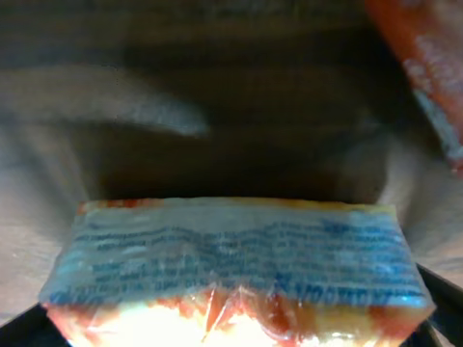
From the wrist cam's point of view, where is the snack wrapper at pixel (204,271) relative to the gripper's aim, horizontally and vertically? I need it in centimeters. No need to be exact. Just the number. Use signs: + is right and down. -1, -3
